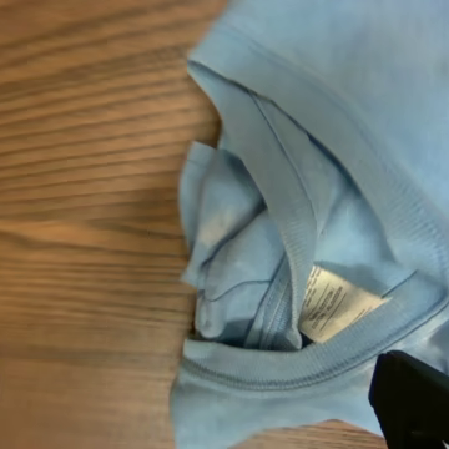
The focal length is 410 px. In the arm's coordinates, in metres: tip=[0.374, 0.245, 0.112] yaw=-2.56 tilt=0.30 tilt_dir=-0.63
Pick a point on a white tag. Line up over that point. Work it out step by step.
White tag: at (338, 303)
Going straight down, the gripper lands at: (209, 256)
Error right in the image ~ 0.066 m
Error up in the image ~ -0.022 m
Image right, in the arm's axes = (cos(yaw), sin(yaw)) = (cos(-2.56), sin(-2.56)) = (-0.836, -0.549)
Image up, in the arm's axes = (-sin(yaw), cos(yaw)) = (0.549, -0.836)
Move = error right * image right + error up * image up = 0.066 * (-0.836, -0.549) + (-0.022) * (0.549, -0.836) = (-0.067, -0.018) m
Target = tip + move = (0.374, 0.245) + (-0.067, -0.018) = (0.307, 0.227) m
Distance to move = sqrt((-0.067)**2 + (-0.018)**2) = 0.069 m
Lined up to begin with (within 0.02 m)? 0.069 >= 0.02, so no
